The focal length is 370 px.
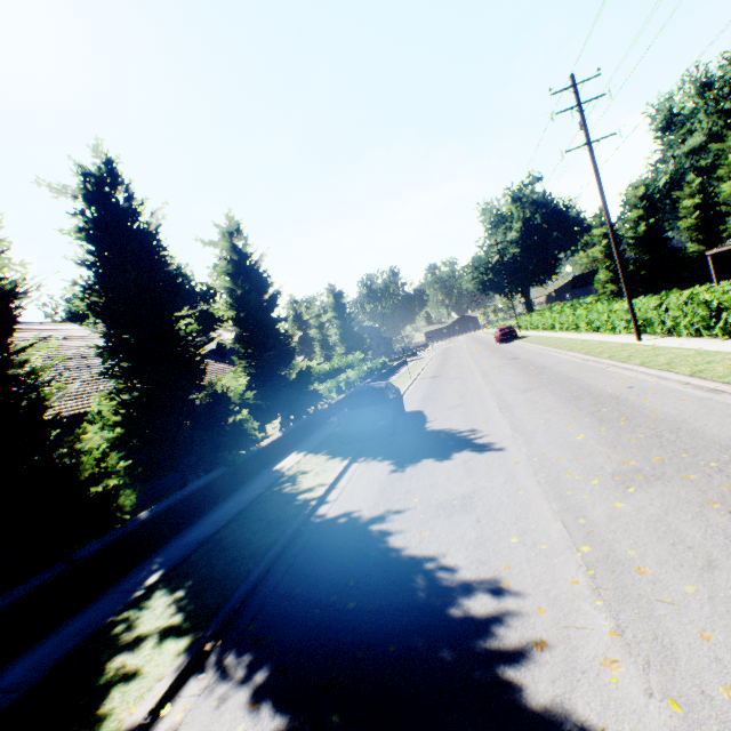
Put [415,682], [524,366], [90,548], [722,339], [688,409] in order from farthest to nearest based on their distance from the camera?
1. [524,366]
2. [722,339]
3. [688,409]
4. [90,548]
5. [415,682]

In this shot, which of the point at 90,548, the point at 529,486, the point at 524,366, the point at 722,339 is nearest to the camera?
the point at 529,486

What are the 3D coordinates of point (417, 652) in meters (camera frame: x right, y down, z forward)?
(0.49, 2.74, 3.48)

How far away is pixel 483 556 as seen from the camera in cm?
461

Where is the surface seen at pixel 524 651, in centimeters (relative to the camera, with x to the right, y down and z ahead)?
(139, 249, 318)

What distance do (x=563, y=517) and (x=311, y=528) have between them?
4.30m

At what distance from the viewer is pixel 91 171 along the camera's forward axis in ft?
35.2

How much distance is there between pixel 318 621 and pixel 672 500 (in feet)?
15.3

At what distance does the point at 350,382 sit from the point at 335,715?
76.6 ft

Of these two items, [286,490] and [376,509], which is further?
[286,490]

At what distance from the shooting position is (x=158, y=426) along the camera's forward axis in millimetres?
10070

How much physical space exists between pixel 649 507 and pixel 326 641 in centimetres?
427

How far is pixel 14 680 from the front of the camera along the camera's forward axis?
15.2 feet

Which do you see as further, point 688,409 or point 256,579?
point 688,409

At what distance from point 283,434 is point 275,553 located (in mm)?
8123

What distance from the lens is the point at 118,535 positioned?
7.14 metres

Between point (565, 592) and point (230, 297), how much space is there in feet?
53.9

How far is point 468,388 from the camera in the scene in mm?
16844

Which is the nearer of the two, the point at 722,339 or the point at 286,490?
the point at 286,490

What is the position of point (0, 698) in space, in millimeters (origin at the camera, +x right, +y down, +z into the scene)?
(-4356, 3975, 4363)

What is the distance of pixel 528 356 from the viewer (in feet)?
72.6

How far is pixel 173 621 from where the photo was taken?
4918 millimetres

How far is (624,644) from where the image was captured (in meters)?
3.00
